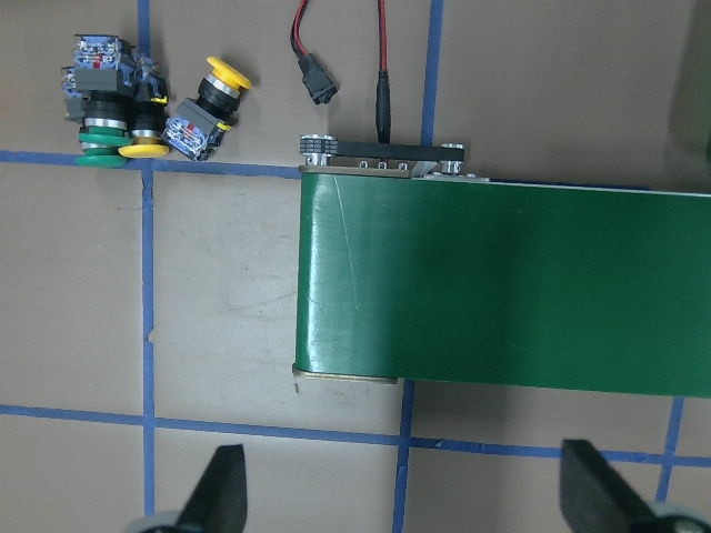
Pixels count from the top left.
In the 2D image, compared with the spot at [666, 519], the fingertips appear higher.
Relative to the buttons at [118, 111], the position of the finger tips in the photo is lower.
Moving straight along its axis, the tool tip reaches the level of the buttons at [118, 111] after 24.9 cm.
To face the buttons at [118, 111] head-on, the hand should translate 19.8 cm left and 15.0 cm up.
